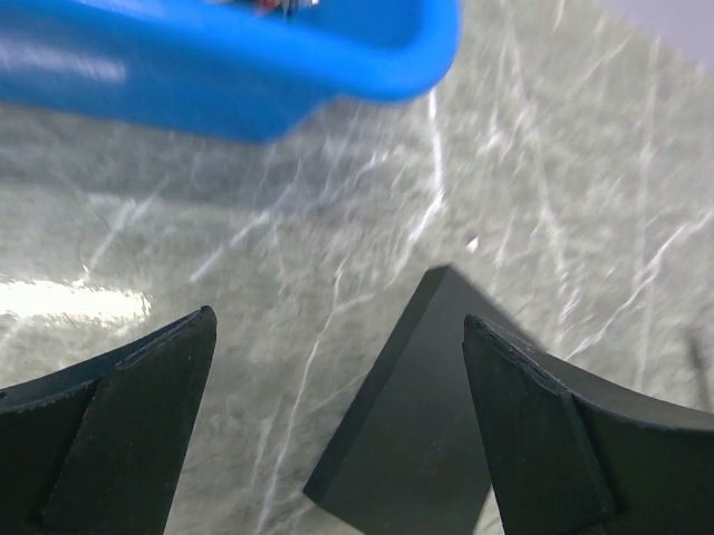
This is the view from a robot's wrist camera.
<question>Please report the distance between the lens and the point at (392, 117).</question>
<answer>306 millimetres</answer>
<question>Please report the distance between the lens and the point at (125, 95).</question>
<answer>188 millimetres</answer>
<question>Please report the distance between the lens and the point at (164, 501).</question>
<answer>111 millimetres</answer>
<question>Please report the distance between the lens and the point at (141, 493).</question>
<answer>99 millimetres</answer>
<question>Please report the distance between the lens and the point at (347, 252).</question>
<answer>273 millimetres</answer>
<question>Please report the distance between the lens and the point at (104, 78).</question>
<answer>171 millimetres</answer>
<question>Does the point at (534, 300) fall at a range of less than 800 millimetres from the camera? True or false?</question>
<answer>true</answer>
